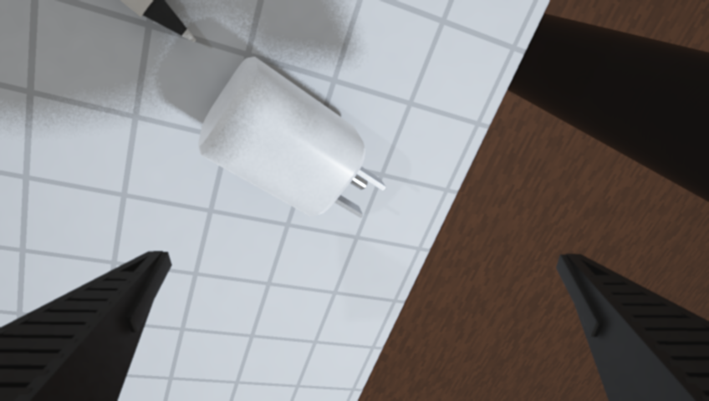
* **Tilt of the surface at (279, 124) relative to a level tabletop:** 9°
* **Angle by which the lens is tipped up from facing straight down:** 31°
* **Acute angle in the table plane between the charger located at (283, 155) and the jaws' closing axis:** 39°
